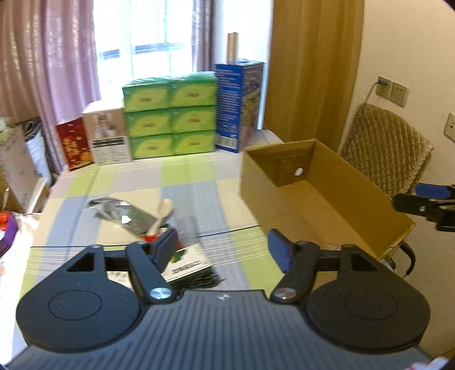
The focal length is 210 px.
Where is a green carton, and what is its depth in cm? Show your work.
Position in the image: (190, 118)
Edge pixels: (171, 120), (215, 117)
Apparent size = √((215 − 171)² + (120 − 117)²) = 44 px
Actual size ≈ 13.1 cm
Depth = focal length × actual size / apparent size = 210 × 13.1 / 44 = 62.5 cm
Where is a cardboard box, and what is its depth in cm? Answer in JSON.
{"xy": [239, 80], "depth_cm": 54.9}
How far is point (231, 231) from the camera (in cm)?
44.0
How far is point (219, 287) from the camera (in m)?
0.337
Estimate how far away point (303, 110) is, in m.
0.846
